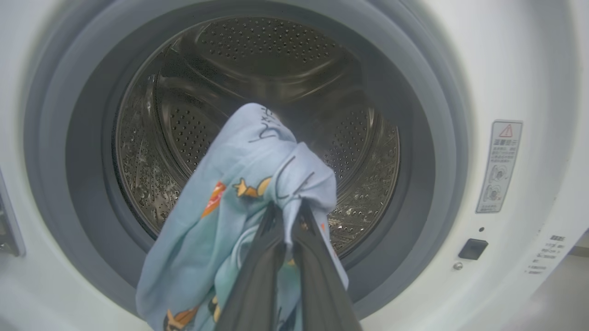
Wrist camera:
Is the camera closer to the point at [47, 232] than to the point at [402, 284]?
Yes.
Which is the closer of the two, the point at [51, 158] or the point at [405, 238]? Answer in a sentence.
It looks like the point at [51, 158] is nearer.
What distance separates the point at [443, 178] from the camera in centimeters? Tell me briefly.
Roughly 16.1 centimeters from the viewpoint.
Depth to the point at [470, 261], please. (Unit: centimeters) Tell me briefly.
Around 18.0 centimeters.
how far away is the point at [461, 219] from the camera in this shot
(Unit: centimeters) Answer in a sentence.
I'd say 16.3 centimeters.
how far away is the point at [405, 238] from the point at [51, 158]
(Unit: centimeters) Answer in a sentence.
It's about 27.2 centimeters.
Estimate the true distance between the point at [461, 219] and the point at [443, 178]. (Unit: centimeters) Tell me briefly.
Estimated: 3.5 centimeters.
